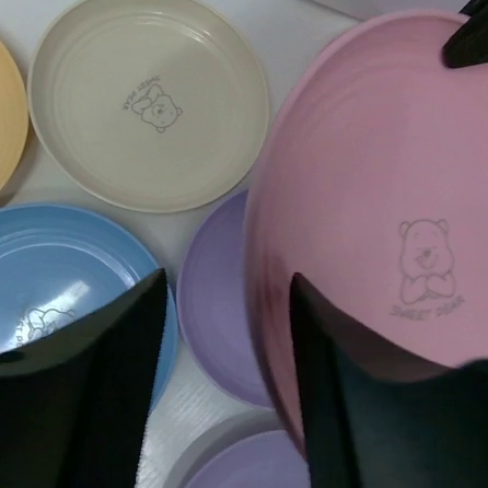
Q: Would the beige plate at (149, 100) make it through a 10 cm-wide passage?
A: no
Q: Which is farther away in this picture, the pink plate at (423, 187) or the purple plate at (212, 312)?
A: purple plate
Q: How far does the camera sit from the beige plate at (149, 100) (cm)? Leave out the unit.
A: 37.7
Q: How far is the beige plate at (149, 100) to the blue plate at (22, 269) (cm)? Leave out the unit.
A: 17.7
